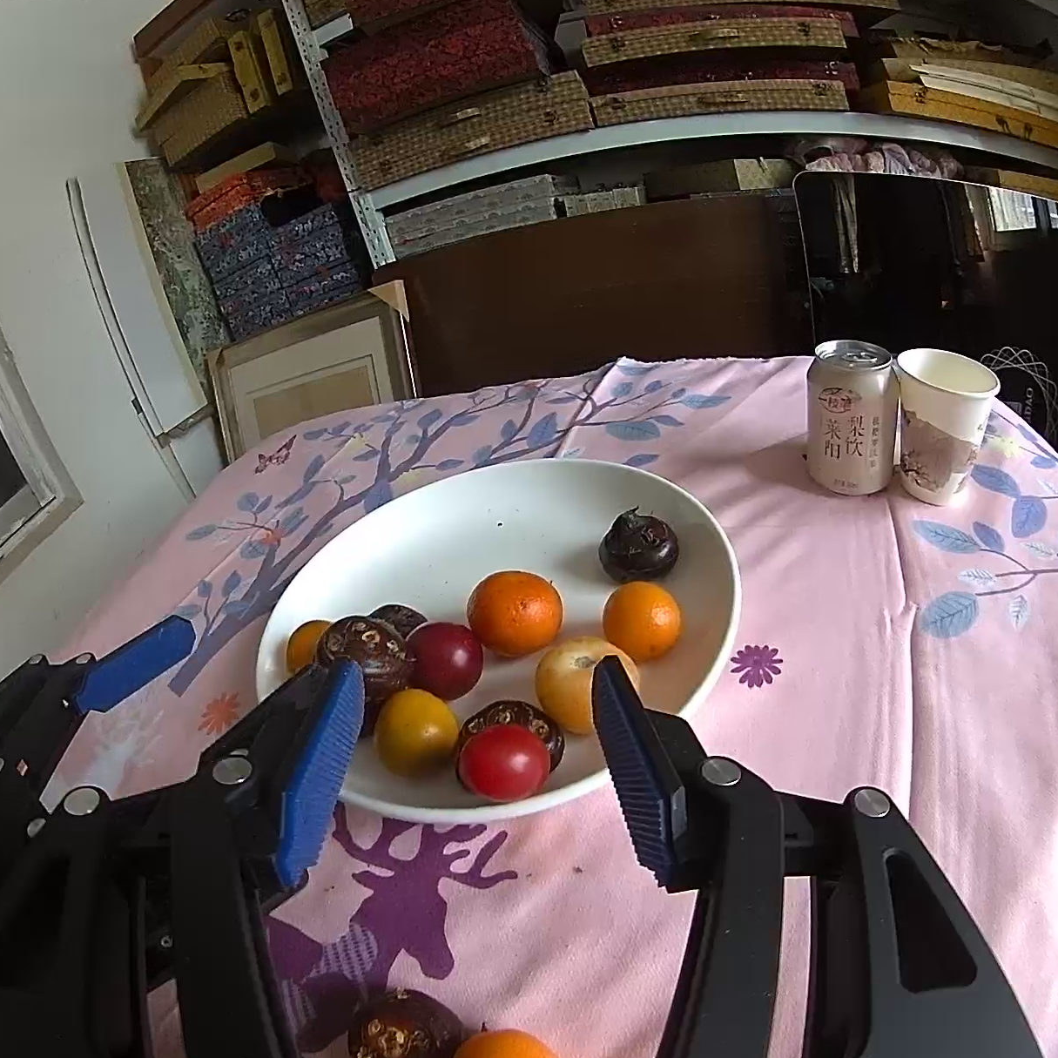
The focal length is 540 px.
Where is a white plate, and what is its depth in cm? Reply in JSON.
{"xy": [542, 518], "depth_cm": 35.9}
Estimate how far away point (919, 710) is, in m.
0.17
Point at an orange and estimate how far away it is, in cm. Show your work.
Position in the image: (512, 609)
Opposite edges: (467, 613), (562, 613)
Span in pixels = 562 - 467 = 95 px
Real span ≈ 4.5 cm
Distance from the camera = focal length · real span / span in pixels = 540 · 4.5 / 95 = 25.6 cm
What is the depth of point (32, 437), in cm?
99.2
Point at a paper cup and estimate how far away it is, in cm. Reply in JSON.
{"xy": [938, 448], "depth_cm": 23.2}
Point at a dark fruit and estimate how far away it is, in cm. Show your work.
Position in the image: (638, 546)
Opposite edges: (607, 533), (672, 568)
Span in pixels = √((672 - 607)² + (568 - 533)²) = 74 px
Real span ≈ 4.0 cm
Distance from the camera = focal length · real span / span in pixels = 540 · 4.0 / 74 = 29.2 cm
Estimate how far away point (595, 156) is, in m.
0.92
